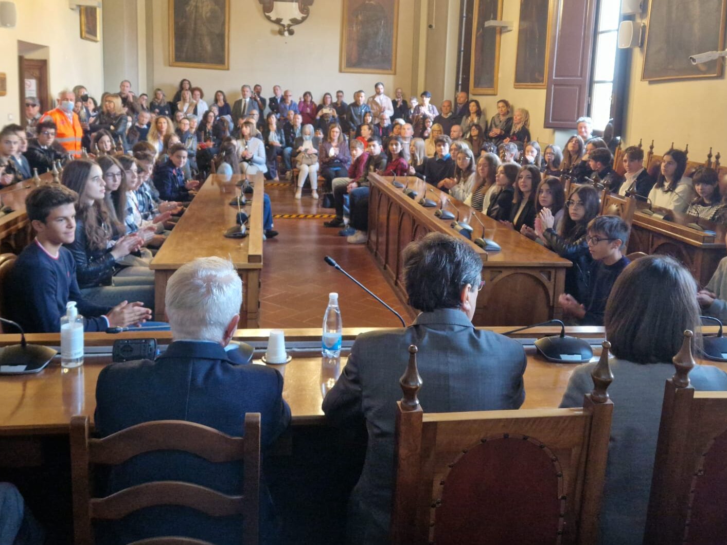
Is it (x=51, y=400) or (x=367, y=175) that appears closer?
(x=51, y=400)

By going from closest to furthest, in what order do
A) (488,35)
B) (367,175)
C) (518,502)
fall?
(518,502)
(367,175)
(488,35)

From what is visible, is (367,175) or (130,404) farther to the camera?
(367,175)

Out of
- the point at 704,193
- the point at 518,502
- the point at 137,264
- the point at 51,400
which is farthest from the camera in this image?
the point at 704,193

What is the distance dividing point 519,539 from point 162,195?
6807mm

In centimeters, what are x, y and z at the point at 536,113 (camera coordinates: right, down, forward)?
(260, -239, 1161)

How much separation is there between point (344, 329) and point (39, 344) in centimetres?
94

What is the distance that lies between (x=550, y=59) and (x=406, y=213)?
5.93 meters

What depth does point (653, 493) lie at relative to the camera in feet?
5.04

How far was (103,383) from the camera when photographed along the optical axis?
5.53 feet

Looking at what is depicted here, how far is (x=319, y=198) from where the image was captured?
37.6 feet

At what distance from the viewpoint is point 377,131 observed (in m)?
13.8

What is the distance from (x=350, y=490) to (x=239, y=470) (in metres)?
0.87

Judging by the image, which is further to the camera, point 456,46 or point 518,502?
point 456,46

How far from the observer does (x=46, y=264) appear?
2936mm

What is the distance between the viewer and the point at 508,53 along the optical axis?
12.7m

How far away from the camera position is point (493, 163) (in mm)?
6397

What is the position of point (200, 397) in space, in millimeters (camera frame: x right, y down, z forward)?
(-348, 269, 1665)

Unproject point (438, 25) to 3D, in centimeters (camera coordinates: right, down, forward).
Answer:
(144, -477, 1494)

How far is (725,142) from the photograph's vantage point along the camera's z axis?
6.92m

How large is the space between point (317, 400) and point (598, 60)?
958 cm

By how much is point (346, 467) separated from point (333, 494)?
14cm

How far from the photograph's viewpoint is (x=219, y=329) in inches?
71.5
